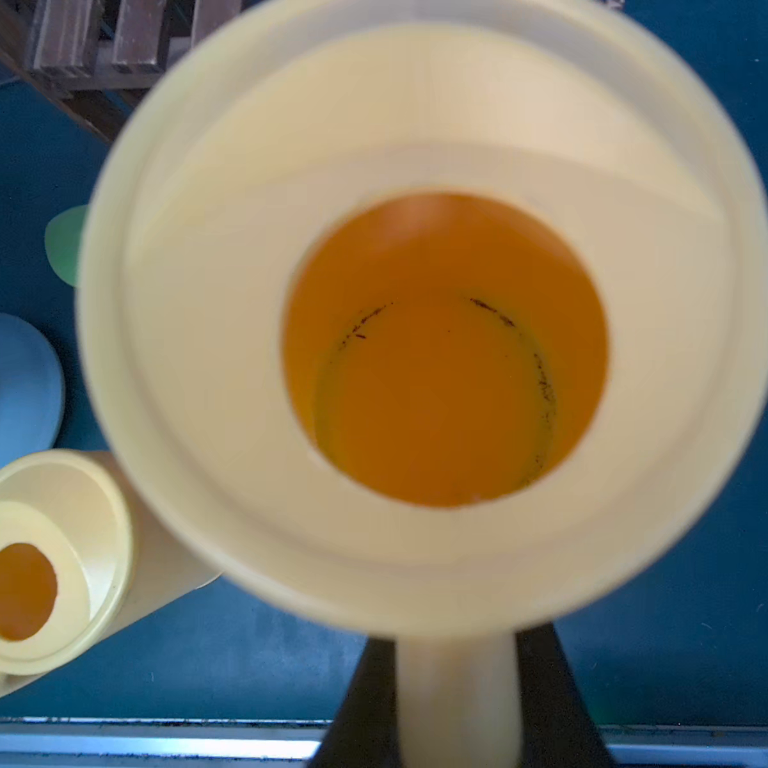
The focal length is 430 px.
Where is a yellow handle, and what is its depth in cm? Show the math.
Position in the image: (453, 724)
Edge pixels: (397, 706), (519, 700)
Apparent size = sqrt((519 - 397)^2 + (706 - 700)^2) = 122 px
Actual size ≈ 1.8 cm
Depth = focal length * actual size / apparent size = 430 * 1.8 / 122 = 6.3 cm
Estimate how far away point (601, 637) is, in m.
0.294
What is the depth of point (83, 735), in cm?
30.0
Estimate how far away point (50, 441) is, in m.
0.330
